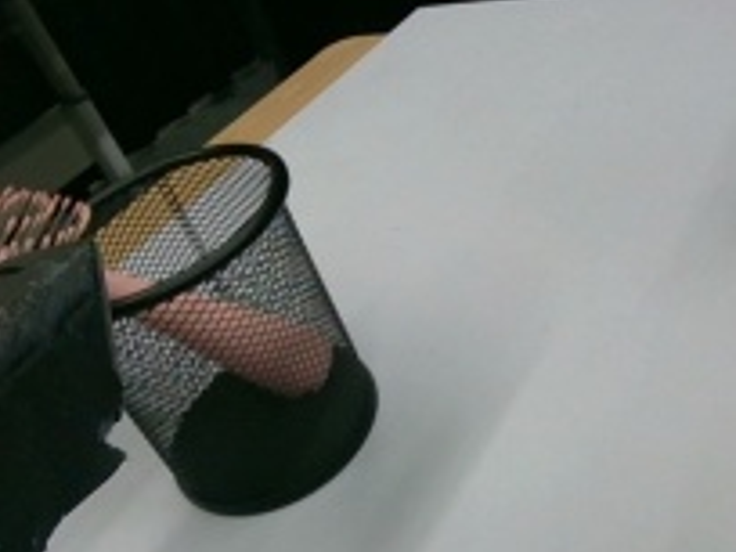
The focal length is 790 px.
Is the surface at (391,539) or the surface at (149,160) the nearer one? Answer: the surface at (391,539)
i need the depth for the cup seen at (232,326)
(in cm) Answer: 23 centimeters
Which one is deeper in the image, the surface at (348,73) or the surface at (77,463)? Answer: the surface at (348,73)
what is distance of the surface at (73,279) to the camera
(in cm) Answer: 9 centimeters
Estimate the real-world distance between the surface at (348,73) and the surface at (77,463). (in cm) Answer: 52 centimeters
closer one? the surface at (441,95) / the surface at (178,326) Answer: the surface at (178,326)
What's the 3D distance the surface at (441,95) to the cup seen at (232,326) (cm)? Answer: 30 centimeters
